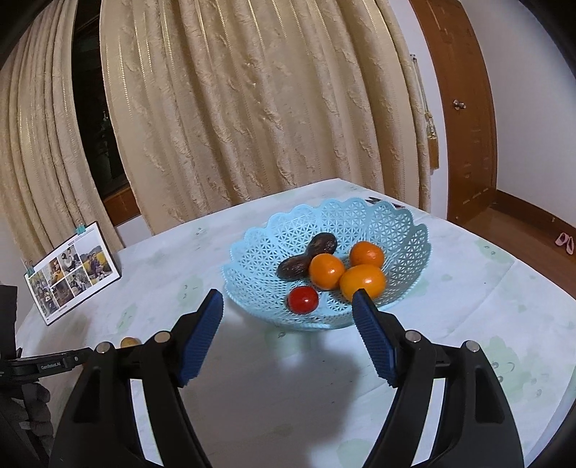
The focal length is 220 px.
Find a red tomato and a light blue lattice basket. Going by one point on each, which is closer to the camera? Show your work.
Red tomato: pixel (302, 298), depth ≈ 20.6 cm
Light blue lattice basket: pixel (252, 285), depth ≈ 23.3 cm
Compare the depths: 20.6 < 23.3
Closer to the camera: red tomato
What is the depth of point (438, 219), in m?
0.29
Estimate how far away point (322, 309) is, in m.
0.21
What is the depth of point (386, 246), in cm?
24.8
